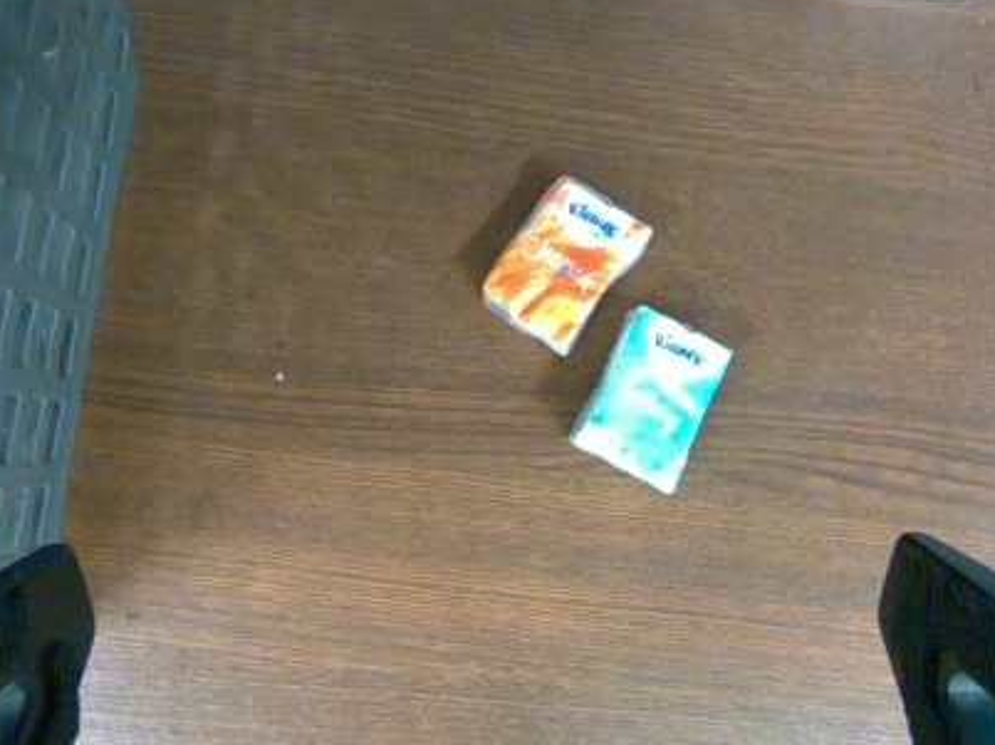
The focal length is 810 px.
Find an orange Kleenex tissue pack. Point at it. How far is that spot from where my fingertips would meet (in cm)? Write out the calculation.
Where the fingertips would meet: at (484, 586), depth ≈ 9.5 cm
Orange Kleenex tissue pack: at (580, 241), depth ≈ 39.9 cm
Forward = object depth − fingertip depth = 39.9 − 9.5 = 30.4 cm
Right of the fingertips ≈ 4.4 cm
Down from the fingertips ≈ -6.4 cm
Distance = √(forward² + right² + down²) = √(30.4² + 4.4² + (-6.4)²) = 31.4 cm
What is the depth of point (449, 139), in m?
0.43
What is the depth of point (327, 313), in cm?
41.4
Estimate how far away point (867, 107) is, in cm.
44.6
